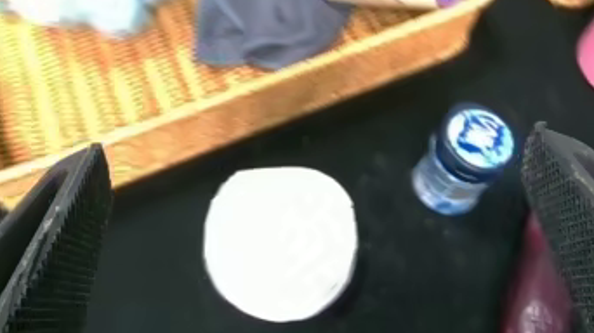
Input: how wide would u say the white container at (280,243) is
Output: 0.106 m
Input: Find the distance between the jar at (466,160) and the camera.
Output: 0.340 m
